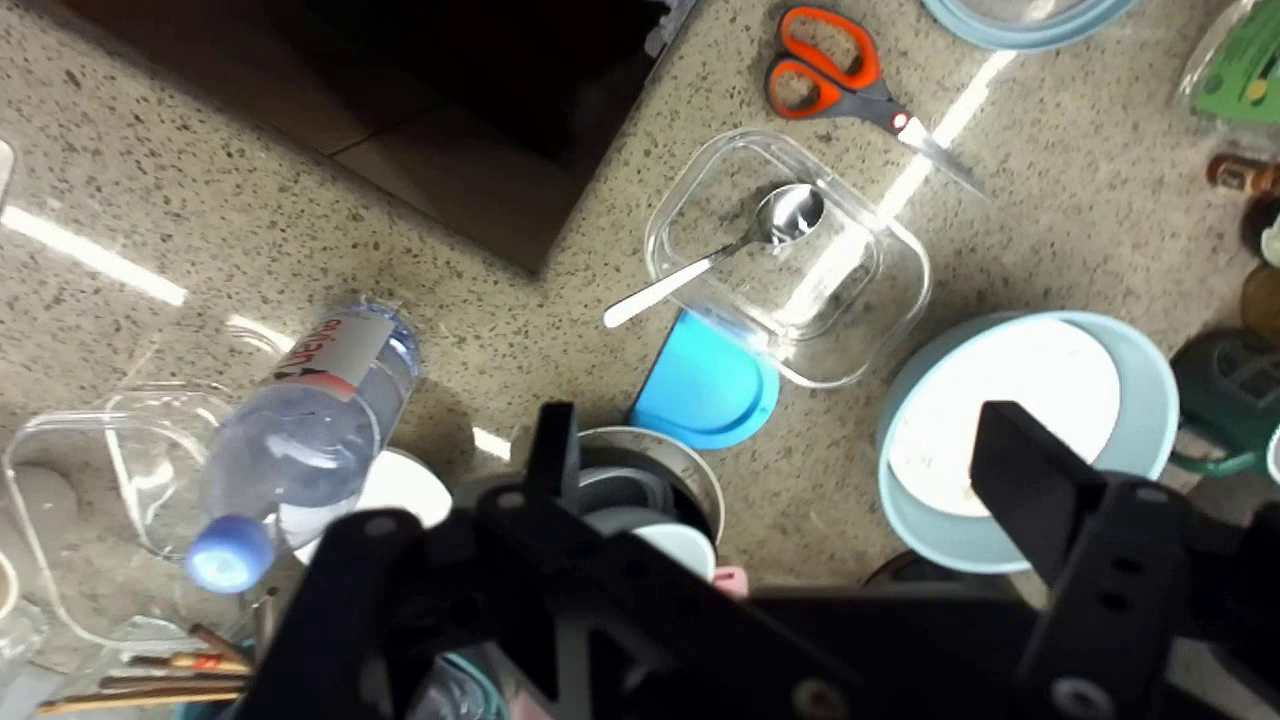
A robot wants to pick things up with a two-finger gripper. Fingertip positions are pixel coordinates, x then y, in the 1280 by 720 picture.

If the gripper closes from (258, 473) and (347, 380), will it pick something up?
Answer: No

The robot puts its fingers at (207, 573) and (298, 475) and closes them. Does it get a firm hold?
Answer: Yes

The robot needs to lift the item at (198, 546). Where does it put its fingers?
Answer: [[171, 492], [329, 539]]

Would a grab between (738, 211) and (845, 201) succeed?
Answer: Yes

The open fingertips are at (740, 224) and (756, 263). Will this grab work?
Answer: No

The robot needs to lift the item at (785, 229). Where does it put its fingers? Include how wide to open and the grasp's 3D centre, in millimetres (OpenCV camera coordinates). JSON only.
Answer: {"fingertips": [[714, 234], [728, 272]], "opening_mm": 31, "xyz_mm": [56, -79, 539]}

